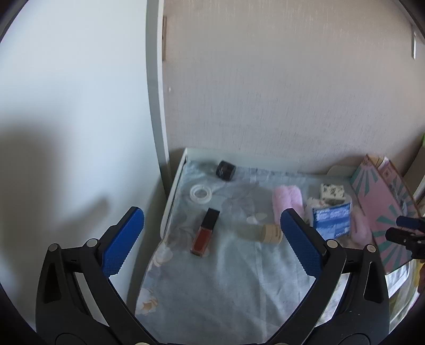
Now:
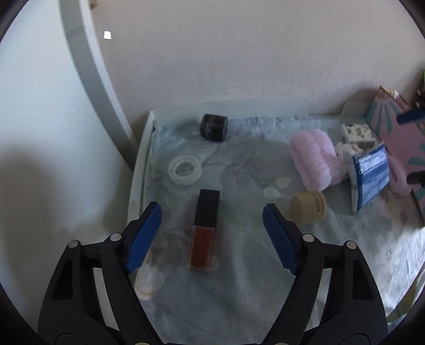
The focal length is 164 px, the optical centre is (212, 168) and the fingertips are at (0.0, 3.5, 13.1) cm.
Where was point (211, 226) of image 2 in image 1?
[211, 229]
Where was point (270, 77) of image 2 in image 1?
[272, 142]
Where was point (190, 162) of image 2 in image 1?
[205, 190]
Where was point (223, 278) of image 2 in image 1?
[209, 263]
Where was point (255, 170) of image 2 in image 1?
[245, 204]
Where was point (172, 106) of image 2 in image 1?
[201, 148]
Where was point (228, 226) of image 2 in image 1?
[219, 233]
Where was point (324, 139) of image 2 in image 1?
[296, 193]
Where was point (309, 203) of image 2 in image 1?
[271, 230]
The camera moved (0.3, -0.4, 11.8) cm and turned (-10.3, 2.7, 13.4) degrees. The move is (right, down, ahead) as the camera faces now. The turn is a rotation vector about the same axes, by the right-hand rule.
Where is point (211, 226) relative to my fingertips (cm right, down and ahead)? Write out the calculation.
Same point in image 1: (211, 229)
Lens distortion: too large to triangulate
Depth by eye ≈ 15.7 cm
Right of the camera ≈ -0.1 cm
Down from the camera ≈ 5.8 cm
From the fingertips = (right, down, depth) - fingertips = (-0.1, 5.8, 15.7) - (0.0, 3.5, 13.1) = (-0.1, 2.3, 2.6) cm
Is that point where the fingertips would close? no
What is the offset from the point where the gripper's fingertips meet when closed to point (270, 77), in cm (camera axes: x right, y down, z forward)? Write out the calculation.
Same point in image 1: (272, 142)
Lens distortion: too large to triangulate
Depth by eye ≈ 22.0 cm
Right of the camera ≈ 9.2 cm
Down from the camera ≈ -14.7 cm
From the fingertips = (right, down, depth) - fingertips = (9.2, -14.7, 22.0) - (0.0, 3.5, 13.1) = (9.2, -18.2, 8.9) cm
Is that point where the fingertips would close? no
